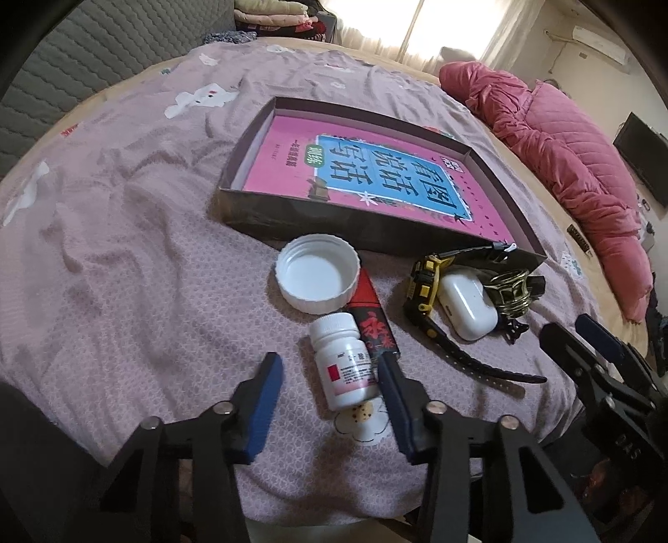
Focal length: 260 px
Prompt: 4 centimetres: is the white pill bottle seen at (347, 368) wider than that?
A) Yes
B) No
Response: B)

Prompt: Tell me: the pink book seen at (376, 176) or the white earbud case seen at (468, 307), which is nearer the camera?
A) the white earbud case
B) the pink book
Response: A)

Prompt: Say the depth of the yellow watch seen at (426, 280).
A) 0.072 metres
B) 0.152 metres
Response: B)

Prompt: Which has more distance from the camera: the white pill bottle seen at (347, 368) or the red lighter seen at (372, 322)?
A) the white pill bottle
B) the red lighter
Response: B)

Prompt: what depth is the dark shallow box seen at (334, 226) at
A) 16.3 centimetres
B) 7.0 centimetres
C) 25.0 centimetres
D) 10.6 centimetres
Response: A)

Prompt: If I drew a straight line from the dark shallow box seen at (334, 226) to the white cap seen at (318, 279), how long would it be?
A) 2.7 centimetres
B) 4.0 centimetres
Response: B)

